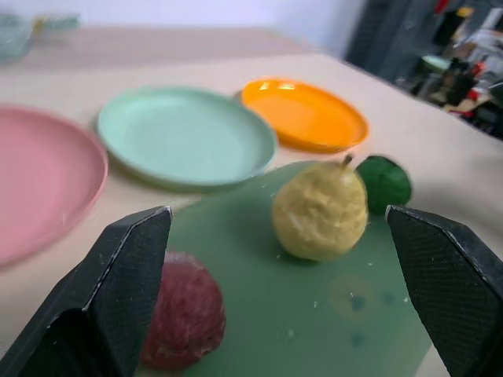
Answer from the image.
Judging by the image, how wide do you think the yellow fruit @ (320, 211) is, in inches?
2.8
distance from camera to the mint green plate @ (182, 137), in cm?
35.7
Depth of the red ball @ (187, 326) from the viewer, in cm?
15.1
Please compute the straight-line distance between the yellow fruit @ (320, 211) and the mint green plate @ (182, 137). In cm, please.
20.4
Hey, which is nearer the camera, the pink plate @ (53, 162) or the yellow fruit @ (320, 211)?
yellow fruit
